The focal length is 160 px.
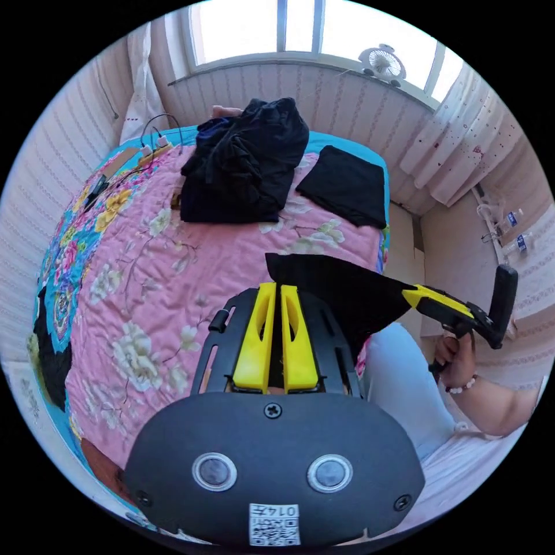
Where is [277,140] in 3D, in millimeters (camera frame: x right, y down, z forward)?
(-7, -357, 311)

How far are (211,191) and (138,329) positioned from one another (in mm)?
374

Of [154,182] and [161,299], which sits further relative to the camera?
[154,182]

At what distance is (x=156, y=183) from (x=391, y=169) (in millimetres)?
1607

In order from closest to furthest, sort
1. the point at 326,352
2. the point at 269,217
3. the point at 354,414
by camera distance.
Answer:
the point at 354,414 → the point at 326,352 → the point at 269,217

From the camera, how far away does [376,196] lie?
1.340ft

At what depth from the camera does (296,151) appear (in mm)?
362

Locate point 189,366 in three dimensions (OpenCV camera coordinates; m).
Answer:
(-0.183, 0.168, 0.273)

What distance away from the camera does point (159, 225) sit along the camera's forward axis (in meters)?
0.38

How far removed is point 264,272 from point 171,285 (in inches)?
8.69

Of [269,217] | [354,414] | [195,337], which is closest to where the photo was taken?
[354,414]

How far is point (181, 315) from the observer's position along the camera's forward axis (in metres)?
0.31

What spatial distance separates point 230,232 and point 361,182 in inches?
16.96

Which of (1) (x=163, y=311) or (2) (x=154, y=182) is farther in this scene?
(2) (x=154, y=182)

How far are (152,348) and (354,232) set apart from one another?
0.56m

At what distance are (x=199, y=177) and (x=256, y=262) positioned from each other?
0.777ft

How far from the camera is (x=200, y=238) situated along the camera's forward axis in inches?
14.37

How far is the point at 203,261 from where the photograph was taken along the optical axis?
346mm

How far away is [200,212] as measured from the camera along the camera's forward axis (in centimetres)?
35.6

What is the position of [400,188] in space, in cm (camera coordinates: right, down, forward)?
(108.5, -85.8, 106.6)

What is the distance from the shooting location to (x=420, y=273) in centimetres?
103.3

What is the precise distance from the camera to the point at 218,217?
0.36 metres

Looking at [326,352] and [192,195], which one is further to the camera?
[192,195]
